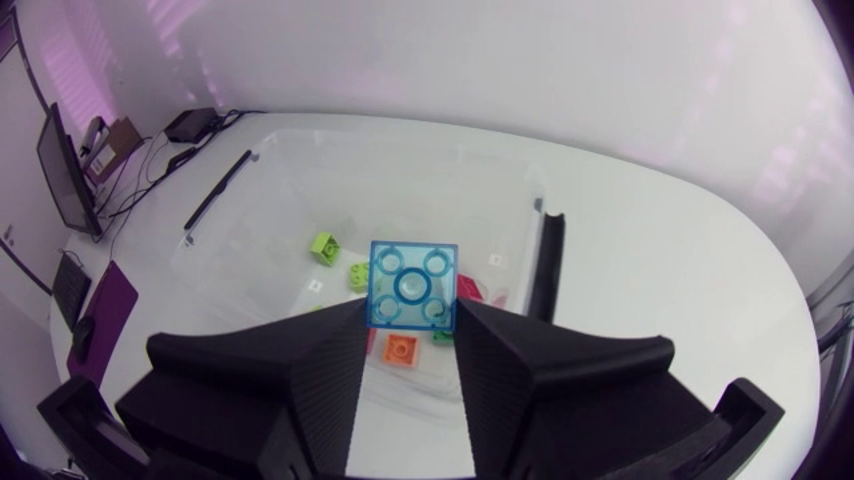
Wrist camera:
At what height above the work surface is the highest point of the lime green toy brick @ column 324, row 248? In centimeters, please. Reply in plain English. Its top is 3.4 centimeters up.
